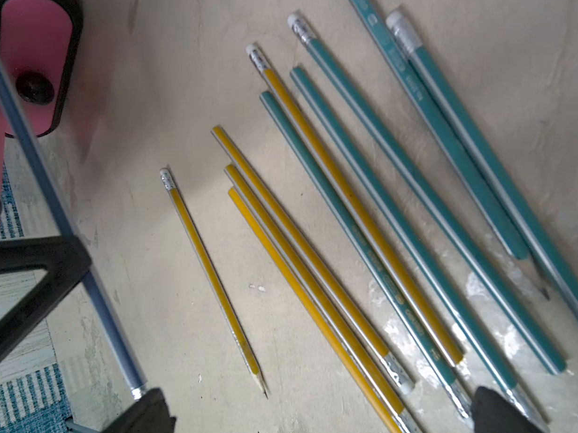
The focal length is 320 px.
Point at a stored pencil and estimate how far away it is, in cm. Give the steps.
Pixel: (327, 278)
Endpoints: (215, 126), (410, 390)
Size in the image = √((410 - 215)² + (390 - 126)²) = 328 px
Actual size ≈ 18.7 cm
Distance from the camera = focal length · actual size / size in the image = 320 · 18.7 / 328 = 18.2 cm
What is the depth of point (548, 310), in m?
0.120
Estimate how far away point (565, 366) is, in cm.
11.7
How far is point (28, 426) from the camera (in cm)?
60.7
